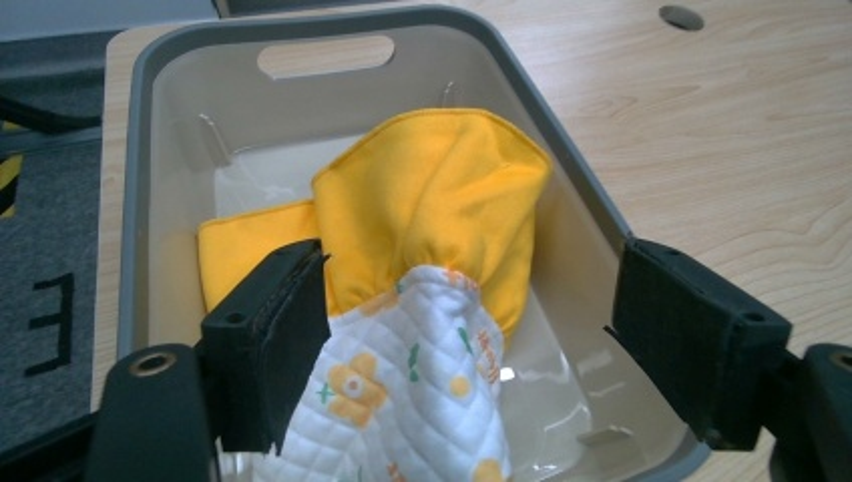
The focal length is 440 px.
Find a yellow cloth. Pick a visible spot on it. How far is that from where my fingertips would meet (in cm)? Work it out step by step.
Where the fingertips would meet: pixel (463, 270), depth: about 11.4 cm
Yellow cloth: pixel (427, 193), depth: about 17.1 cm
Ahead = object depth - fingertip depth = 17.1 - 11.4 = 5.7 cm
Right of the fingertips: about -0.9 cm
Down from the fingertips: about -2.6 cm
Distance = sqrt(ahead^2 + right^2 + down^2) = sqrt(5.7^2 + (-0.9)^2 + (-2.6)^2) = 6.3 cm
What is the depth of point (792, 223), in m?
0.314
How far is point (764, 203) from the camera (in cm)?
32.3
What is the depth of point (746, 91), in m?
0.399
